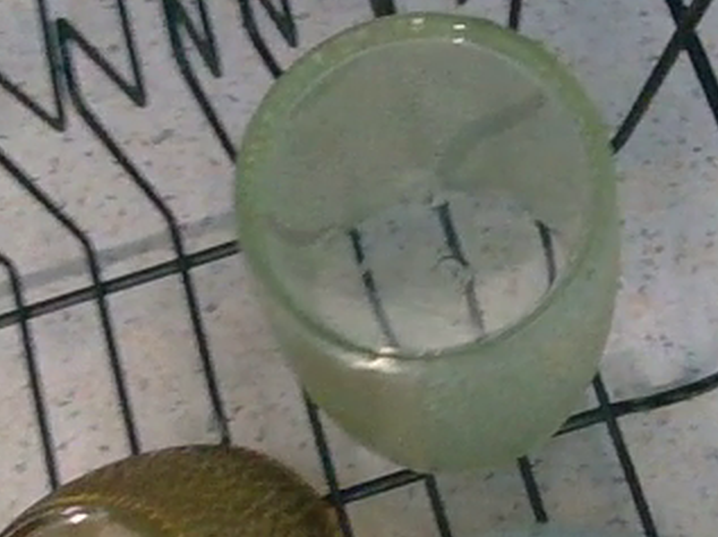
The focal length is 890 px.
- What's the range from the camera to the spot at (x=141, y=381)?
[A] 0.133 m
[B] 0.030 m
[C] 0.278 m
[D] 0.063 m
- [C] 0.278 m
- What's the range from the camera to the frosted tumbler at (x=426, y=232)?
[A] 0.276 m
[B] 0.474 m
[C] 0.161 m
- [A] 0.276 m
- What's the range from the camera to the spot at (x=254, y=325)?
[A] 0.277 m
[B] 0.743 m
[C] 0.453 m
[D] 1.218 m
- [A] 0.277 m
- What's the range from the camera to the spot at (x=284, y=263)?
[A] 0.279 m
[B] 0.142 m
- [B] 0.142 m
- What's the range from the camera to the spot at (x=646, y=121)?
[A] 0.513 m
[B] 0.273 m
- [B] 0.273 m
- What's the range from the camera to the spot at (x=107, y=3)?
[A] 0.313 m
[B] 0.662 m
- [A] 0.313 m
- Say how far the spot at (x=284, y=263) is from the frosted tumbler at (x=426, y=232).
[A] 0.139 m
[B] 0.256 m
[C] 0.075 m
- [A] 0.139 m
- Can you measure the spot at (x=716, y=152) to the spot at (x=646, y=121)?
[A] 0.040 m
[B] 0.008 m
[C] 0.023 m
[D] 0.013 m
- [C] 0.023 m
